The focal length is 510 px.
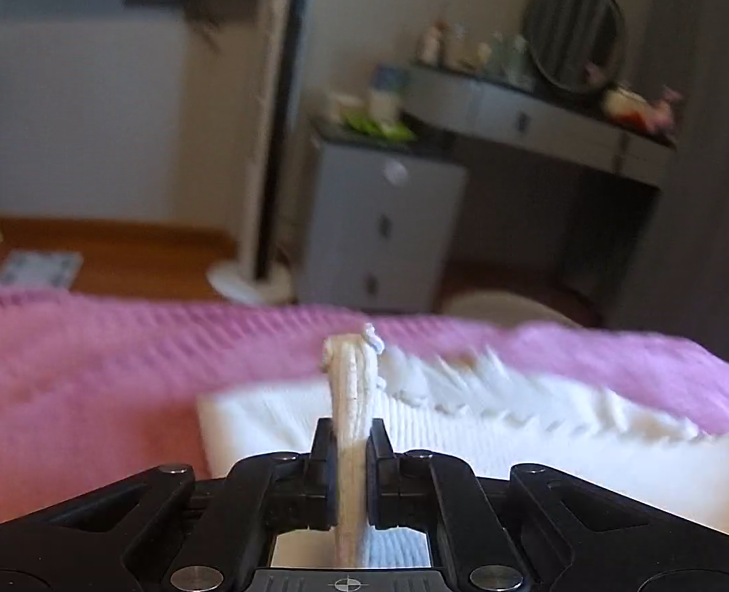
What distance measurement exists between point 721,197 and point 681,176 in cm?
18.9

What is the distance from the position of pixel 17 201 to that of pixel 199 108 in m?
0.738

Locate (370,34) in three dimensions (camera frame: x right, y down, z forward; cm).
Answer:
(2.5, -79.7, 141.4)

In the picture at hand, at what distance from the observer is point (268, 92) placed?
1276 millimetres

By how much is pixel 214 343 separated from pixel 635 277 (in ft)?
5.169

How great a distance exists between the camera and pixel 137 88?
141.8 cm

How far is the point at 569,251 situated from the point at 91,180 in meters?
1.788

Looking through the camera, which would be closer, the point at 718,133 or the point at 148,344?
the point at 148,344

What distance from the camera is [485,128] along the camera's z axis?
1278 mm

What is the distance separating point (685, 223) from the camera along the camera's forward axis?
1.348 metres

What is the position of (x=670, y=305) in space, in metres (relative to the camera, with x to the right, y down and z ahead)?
(0.975, 0.028, 1.408)

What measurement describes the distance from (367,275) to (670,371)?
0.971 meters

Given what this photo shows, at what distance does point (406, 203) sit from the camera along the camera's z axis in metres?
1.336

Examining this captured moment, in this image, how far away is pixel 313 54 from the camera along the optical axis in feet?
4.653

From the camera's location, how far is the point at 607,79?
1545 millimetres

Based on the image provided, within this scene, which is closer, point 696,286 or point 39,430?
point 39,430

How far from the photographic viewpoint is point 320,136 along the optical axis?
1.255 meters

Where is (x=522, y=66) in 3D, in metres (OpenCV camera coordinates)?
(0.510, -0.728, 1.453)

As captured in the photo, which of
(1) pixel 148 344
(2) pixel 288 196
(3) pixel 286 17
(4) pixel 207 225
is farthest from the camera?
(4) pixel 207 225

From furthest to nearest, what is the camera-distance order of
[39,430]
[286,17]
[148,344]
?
[286,17] → [148,344] → [39,430]

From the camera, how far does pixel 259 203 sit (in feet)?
4.645

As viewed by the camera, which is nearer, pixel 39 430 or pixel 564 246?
pixel 39 430
